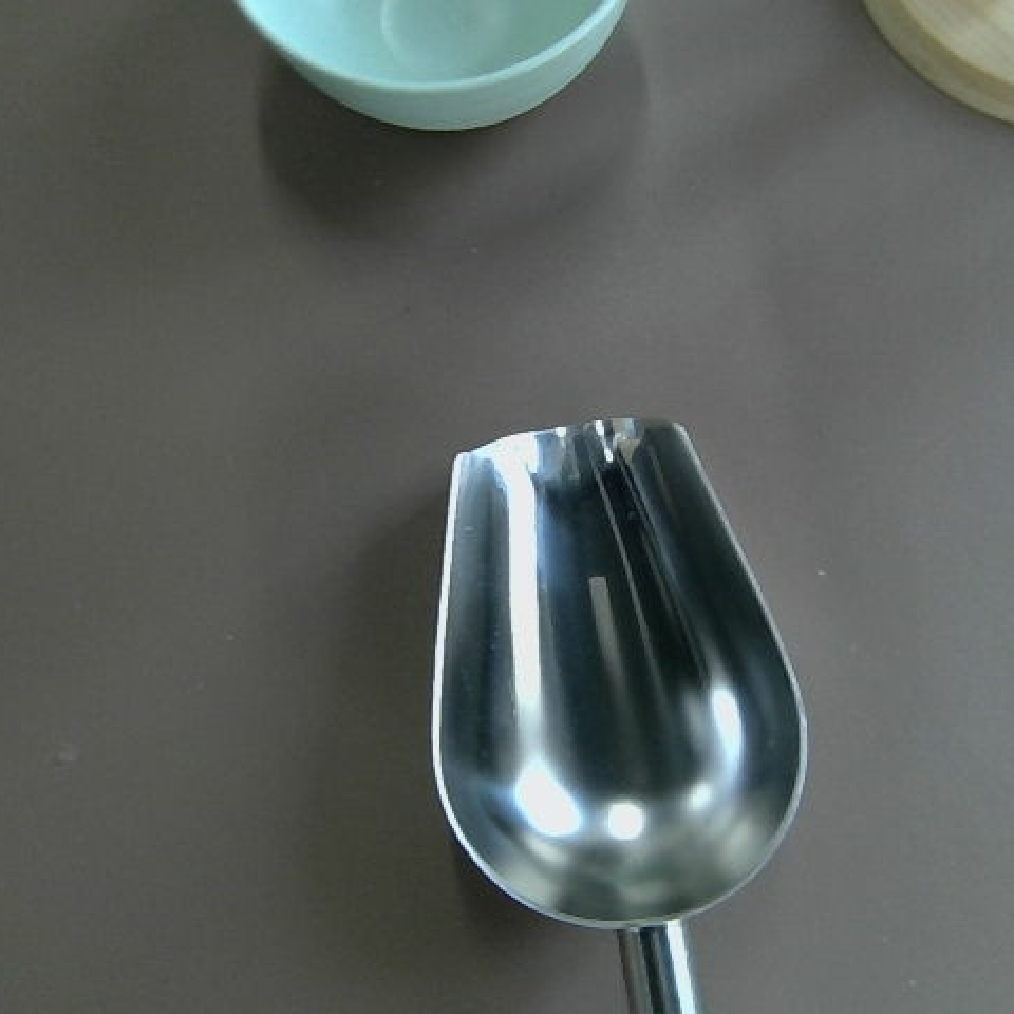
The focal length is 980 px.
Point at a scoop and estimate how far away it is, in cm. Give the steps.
Location: (647, 770)
Endpoints: (618, 419), (618, 930)
Size in the image = 930 - 419 = 511 px
Physical size: about 14.2 cm
Depth = focal length * physical size / size in the image = 980 * 14.2 / 511 = 27.2 cm
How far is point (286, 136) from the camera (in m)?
0.340
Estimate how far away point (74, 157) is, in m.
0.342
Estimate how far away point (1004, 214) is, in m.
0.325
